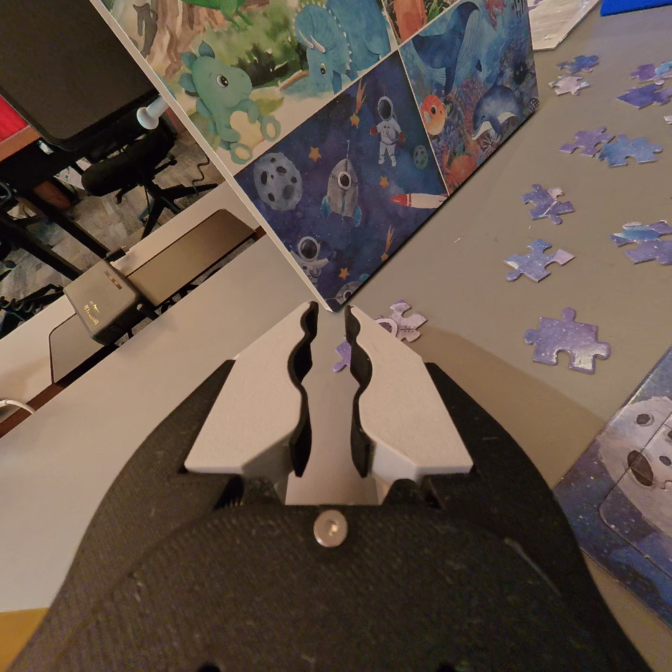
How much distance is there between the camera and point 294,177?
0.582 feet

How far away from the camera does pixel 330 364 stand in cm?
19.8

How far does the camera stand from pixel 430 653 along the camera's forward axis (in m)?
0.038

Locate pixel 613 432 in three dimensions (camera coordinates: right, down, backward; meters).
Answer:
(0.131, 0.045, -0.133)

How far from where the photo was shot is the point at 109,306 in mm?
285

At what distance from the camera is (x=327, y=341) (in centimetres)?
21.0

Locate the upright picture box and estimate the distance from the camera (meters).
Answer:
(345, 189), 0.197 meters

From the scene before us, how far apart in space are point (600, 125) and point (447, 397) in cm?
32.6

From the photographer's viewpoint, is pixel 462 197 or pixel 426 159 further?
pixel 462 197

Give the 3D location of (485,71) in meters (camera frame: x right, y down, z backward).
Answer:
(0.125, -0.220, -0.235)

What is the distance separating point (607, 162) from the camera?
8.68 inches

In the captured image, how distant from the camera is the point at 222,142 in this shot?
0.153 meters

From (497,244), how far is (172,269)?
1.096ft

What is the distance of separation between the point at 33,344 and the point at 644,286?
0.559 metres

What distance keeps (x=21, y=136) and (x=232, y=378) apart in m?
1.474

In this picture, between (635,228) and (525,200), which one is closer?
(635,228)

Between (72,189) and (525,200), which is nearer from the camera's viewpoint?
(525,200)

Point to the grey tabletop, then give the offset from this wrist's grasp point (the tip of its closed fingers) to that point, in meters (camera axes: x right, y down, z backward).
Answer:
(473,225), offset (0.111, -0.075, -0.076)

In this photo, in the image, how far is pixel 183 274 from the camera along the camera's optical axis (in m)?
0.317
